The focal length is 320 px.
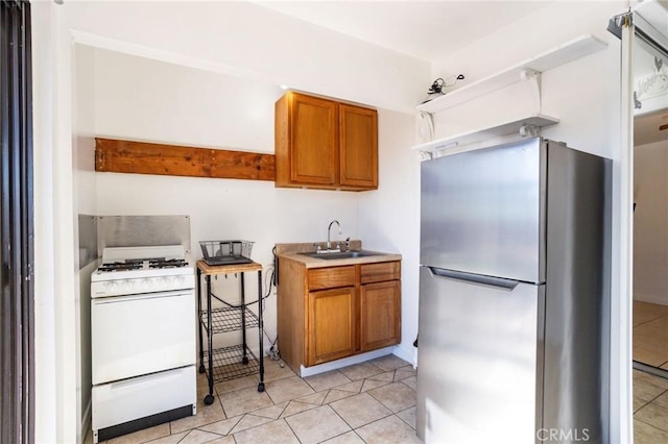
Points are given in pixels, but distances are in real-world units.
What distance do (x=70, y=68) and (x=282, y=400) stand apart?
227cm

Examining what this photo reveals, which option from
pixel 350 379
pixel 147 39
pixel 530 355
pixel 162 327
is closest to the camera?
pixel 530 355

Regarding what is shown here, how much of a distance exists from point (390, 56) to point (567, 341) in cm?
209

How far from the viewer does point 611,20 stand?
1.49m

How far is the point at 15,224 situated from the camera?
4.31ft

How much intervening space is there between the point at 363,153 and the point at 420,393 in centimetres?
209

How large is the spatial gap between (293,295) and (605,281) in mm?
2038

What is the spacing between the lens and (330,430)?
6.30ft

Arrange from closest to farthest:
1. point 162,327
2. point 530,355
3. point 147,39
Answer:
1. point 530,355
2. point 147,39
3. point 162,327

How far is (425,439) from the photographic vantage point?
5.84 feet

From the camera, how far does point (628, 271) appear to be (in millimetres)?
1442

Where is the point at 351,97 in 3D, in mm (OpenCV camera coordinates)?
(121, -873, 2273)

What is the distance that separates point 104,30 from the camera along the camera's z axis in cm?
157

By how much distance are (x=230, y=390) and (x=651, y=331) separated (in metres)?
2.50

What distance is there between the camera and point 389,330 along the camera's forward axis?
293cm

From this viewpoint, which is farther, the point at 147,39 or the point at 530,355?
the point at 147,39

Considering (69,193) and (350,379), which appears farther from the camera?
(350,379)

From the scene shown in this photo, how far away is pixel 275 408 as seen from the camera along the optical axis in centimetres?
217

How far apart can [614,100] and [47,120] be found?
105 inches

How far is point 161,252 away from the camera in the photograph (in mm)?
2539

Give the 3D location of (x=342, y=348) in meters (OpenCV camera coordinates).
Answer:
(0.07, 1.06, 2.71)

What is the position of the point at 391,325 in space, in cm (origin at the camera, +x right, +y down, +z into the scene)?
(52, 94, 294)

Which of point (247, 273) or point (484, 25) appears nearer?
point (484, 25)
